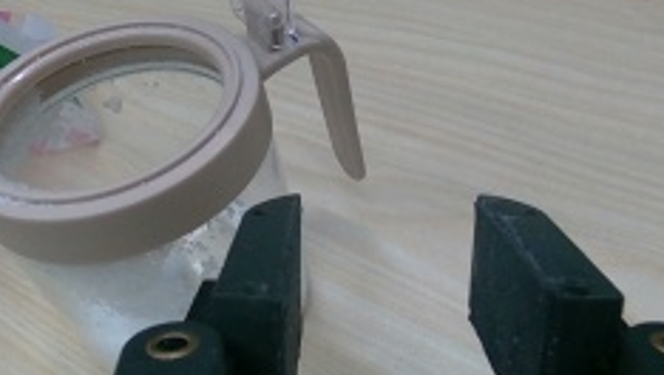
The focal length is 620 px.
Operator: Next: point 114,248 or the tabletop at 656,123, which is closer to the camera?
Robot: Point 114,248.
Operator: camera to point 520,294 distance pls
Round it.
Robot: ~8 cm.
Operator: Point 114,225 — depth? Round it.
Robot: ~13 cm.
Operator: Is point 393,191 at a shallower depth than point 239,171?
Robot: Nope.
Operator: Work out how far point 324,26 is from the camera's viewpoint. Round it.
Robot: ~34 cm.
Operator: How far does the camera sit from point 61,112? Round it.
Robot: ~18 cm.
